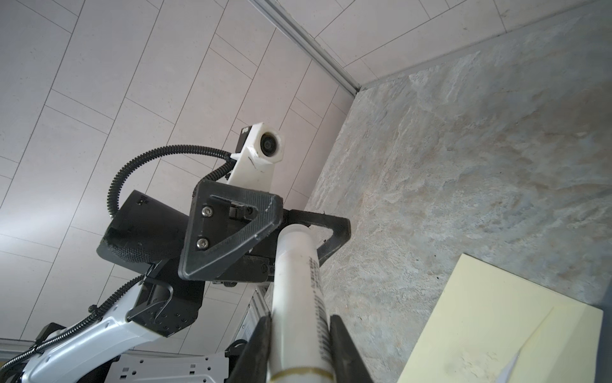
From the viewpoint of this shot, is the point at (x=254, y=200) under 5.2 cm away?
nope

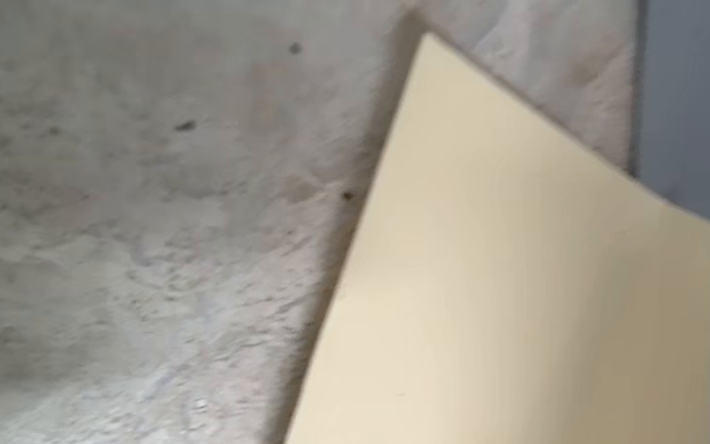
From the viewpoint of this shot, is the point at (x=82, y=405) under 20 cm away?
yep

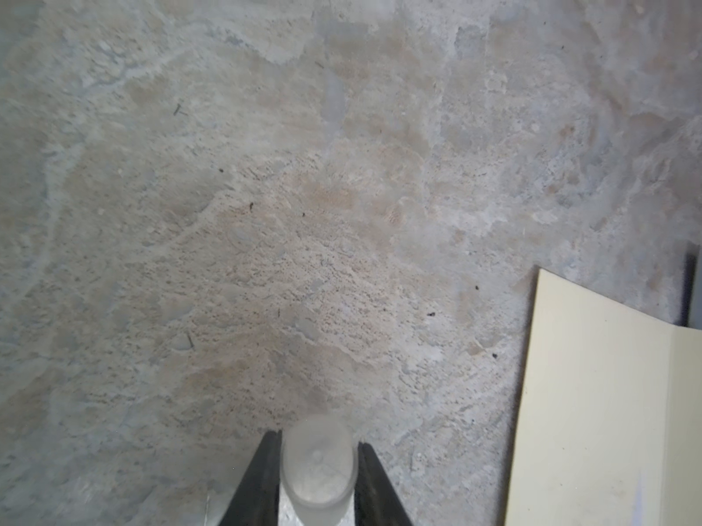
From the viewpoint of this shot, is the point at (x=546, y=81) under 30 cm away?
yep

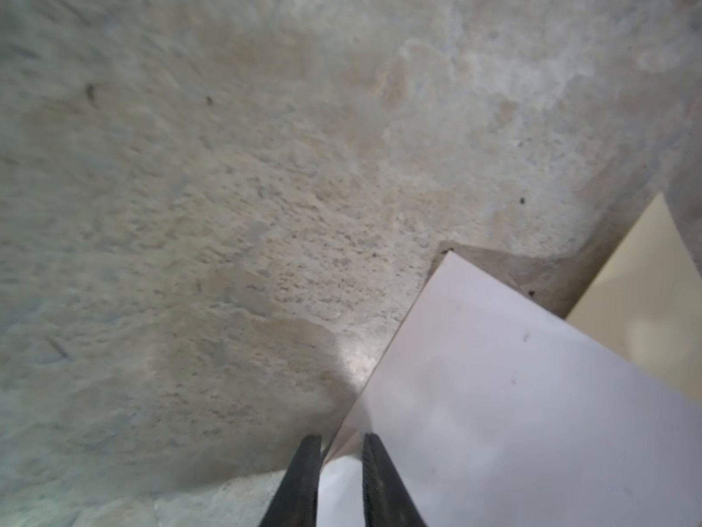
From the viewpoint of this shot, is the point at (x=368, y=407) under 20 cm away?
yep

